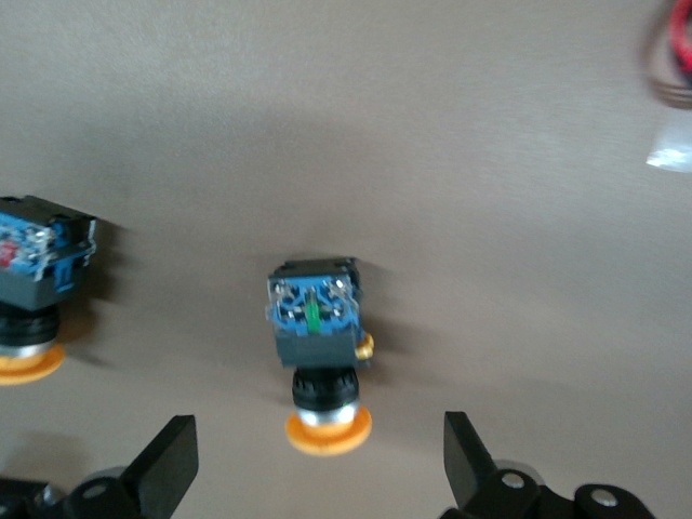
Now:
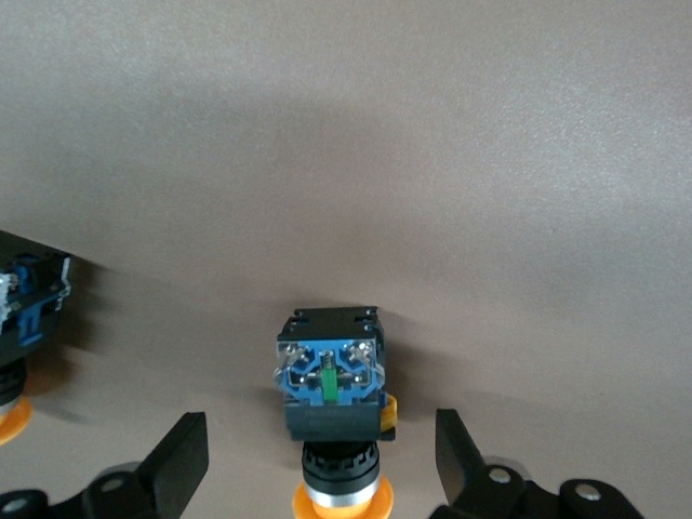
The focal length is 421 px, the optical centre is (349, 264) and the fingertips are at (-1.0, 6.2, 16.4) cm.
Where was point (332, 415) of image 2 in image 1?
[315, 344]
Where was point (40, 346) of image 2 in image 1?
[71, 295]
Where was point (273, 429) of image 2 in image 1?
[268, 369]
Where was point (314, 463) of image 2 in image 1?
[301, 387]
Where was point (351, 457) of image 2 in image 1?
[332, 382]
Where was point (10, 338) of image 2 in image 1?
[48, 284]
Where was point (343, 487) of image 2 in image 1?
[326, 407]
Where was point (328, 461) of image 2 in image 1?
[313, 385]
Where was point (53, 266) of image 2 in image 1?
[82, 226]
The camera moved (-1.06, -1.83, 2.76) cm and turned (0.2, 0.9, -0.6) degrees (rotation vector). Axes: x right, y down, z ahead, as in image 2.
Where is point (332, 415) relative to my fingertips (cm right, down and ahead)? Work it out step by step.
Same point in image 1: (315, 344)
Lens distortion: small
With the camera's turn undone = (315, 344) rotated by (-0.2, -0.9, 0.6) degrees = (307, 345)
Shift in y = 345 - 415 = -70 px
Pixels from centre = 345 - 264 = 81 px
Depth = (focal length * move down - pixels from centre * move ahead) / shift = (421 * (-1.83) - 81 * 2.76) / (-70) = (-770.43 - 223.56) / (-70) = -993.99 / (-70) = 14.2 cm
Right of the camera = (x - centre x) * depth / focal length = (332 - 349) * 14.2 / 421 = -0.6 cm
Down from the camera = (y - centre y) * depth / focal length = (415 - 264) * 14.2 / 421 = 5.1 cm
Offset = (right, down, depth) - fingertips = (-0.6, 5.1, 14.2) - (-1.0, 6.2, 16.4) = (0.4, -1.1, -2.2) cm
Between the fingers? maybe
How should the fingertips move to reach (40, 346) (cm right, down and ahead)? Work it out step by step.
Same point in image 1: (71, 295)
Lens distortion: small
With the camera's turn undone = (71, 295) rotated by (-0.2, -0.9, 0.6) degrees = (61, 294)
Shift in y = 294 - 346 = -52 px
Pixels from centre = 294 - 264 = 30 px
Depth = (focal length * move down - pixels from centre * move ahead) / shift = (421 * (-1.83) - 30 * 2.76) / (-52) = (-770.43 - 82.8) / (-52) = -853.23 / (-52) = 16.4 cm
Right of the camera: about -12.2 cm
Down from the camera: about 3.2 cm
Offset = (right, down, depth) - fingertips = (-12.2, 3.2, 16.4) - (-1.0, 6.2, 16.4) = (-11.2, -3.0, 0.0) cm
Between the fingers? no
